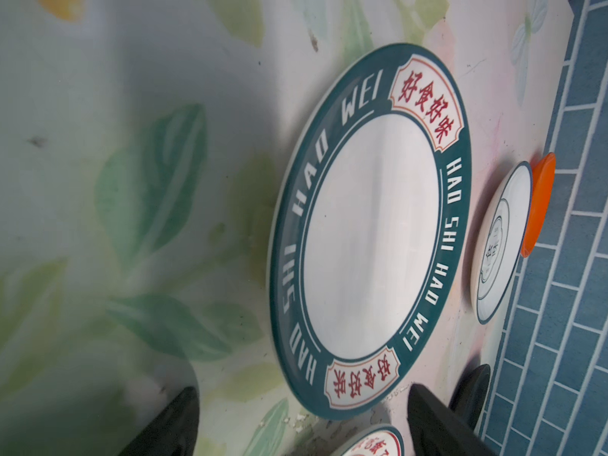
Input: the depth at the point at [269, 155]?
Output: 10.0 centimeters.
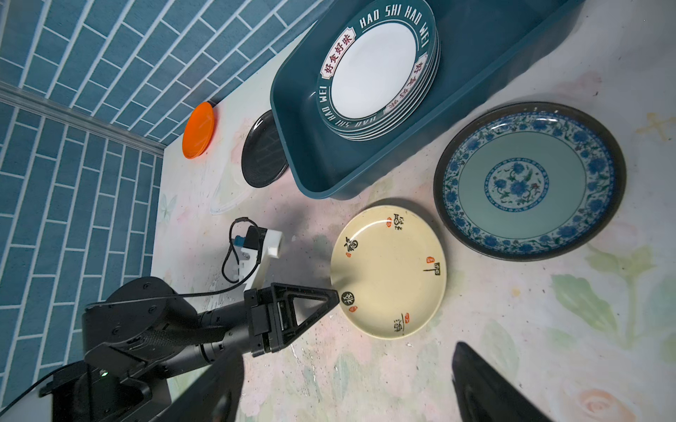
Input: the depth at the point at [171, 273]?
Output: 62.7 centimeters.
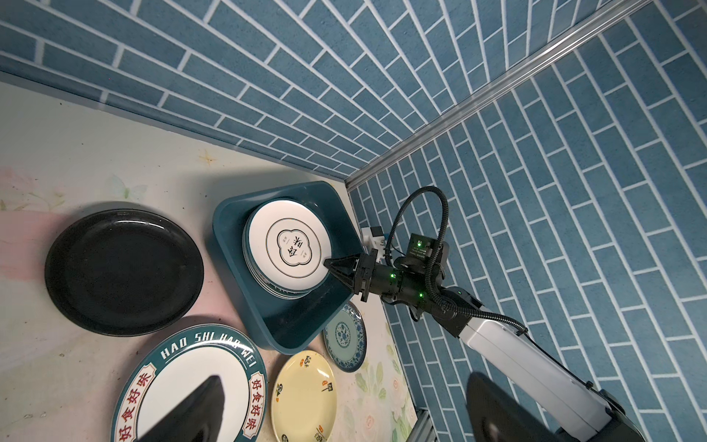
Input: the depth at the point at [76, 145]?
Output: 31.5 centimeters.
